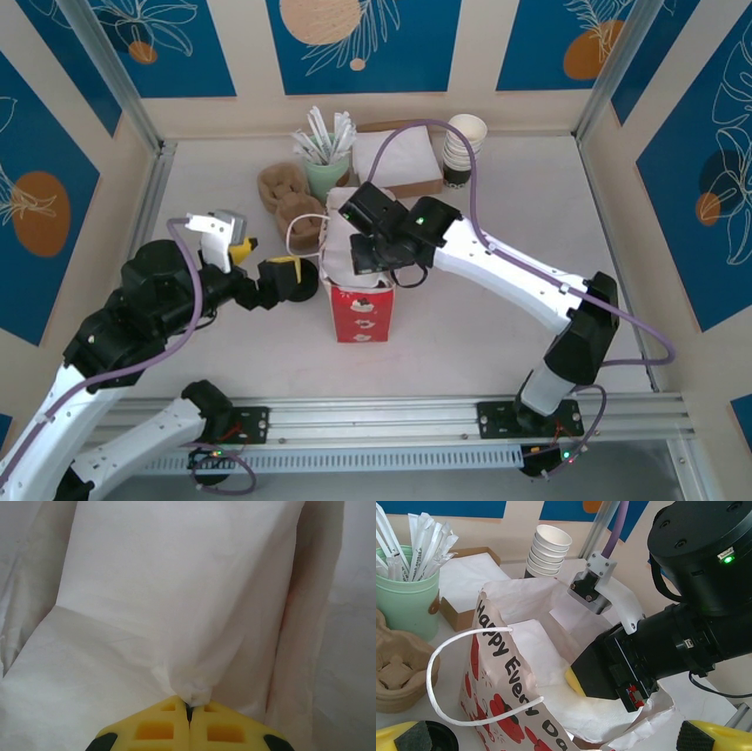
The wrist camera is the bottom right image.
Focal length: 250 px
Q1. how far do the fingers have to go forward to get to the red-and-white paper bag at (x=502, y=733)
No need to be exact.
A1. Roughly 5 inches

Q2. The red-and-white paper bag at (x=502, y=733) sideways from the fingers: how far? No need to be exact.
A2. 2 inches left

